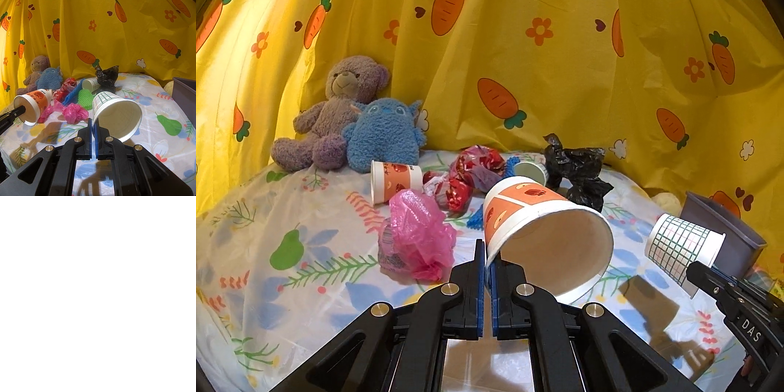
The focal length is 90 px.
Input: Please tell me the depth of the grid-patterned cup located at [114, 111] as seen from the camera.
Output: approximately 0.158m
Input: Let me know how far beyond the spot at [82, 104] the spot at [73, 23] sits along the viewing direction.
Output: approximately 0.148m
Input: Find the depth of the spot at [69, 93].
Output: approximately 0.439m
